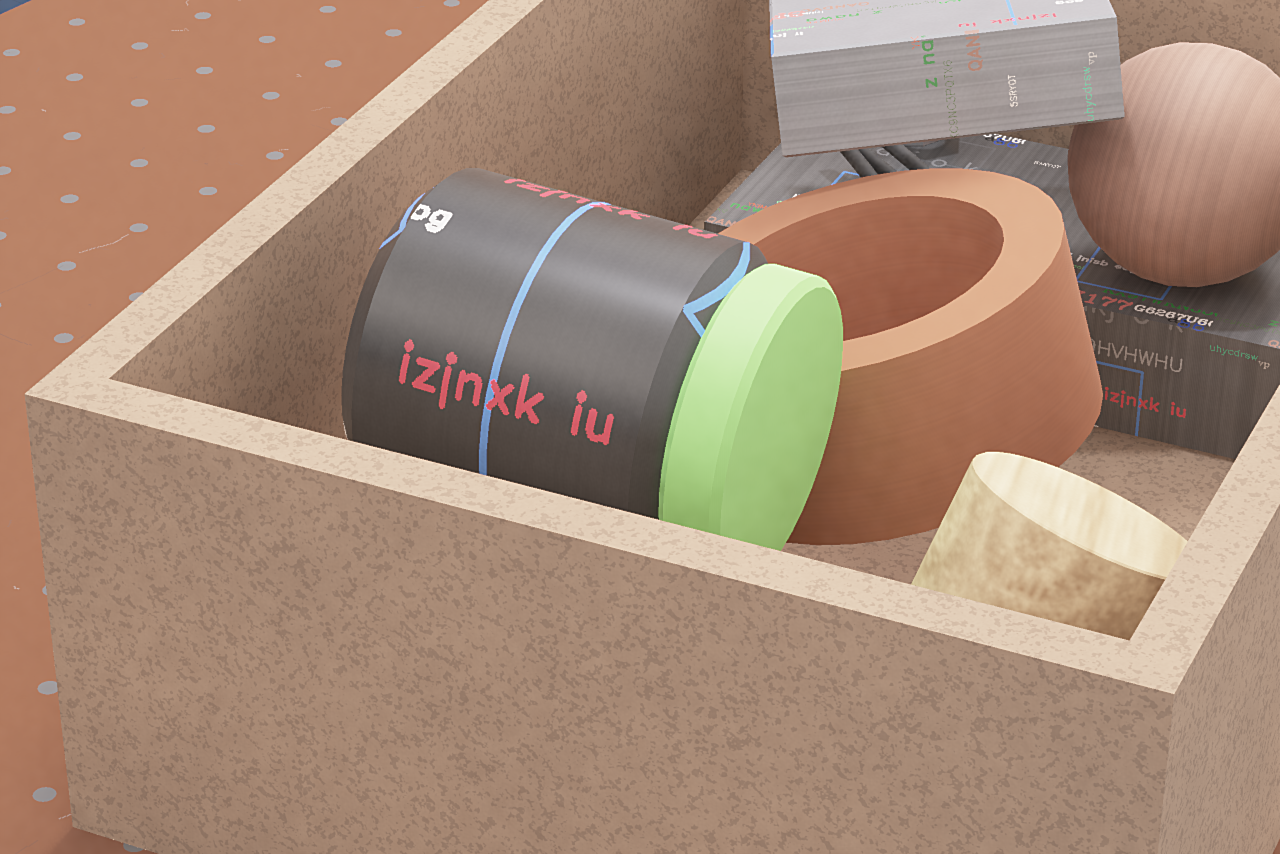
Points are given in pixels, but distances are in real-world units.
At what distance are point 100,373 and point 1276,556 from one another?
0.845 feet

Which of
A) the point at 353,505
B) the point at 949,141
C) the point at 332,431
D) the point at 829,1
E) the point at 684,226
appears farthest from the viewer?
the point at 949,141

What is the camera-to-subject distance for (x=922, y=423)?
0.818 metres

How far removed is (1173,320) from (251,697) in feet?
0.980

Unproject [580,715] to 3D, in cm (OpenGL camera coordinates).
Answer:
(-1.3, -6.1, -72.1)

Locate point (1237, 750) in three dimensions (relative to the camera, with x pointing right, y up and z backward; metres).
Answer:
(0.127, -0.069, -0.728)

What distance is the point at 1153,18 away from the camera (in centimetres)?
99.7

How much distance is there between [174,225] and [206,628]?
325 millimetres

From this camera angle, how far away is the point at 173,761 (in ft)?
2.567

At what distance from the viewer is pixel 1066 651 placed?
2.179ft

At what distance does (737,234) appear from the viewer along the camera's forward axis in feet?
2.927

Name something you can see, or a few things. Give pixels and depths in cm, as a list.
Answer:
- box (939, 69): 88.6 cm
- ball (1184, 167): 90.2 cm

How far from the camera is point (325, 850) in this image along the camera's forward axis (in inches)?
30.52

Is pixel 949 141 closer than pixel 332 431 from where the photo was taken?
No

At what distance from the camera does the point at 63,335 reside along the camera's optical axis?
100.2 centimetres

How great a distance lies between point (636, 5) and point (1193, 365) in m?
0.189

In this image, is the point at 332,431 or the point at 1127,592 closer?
the point at 1127,592

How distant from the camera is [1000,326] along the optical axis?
2.682ft
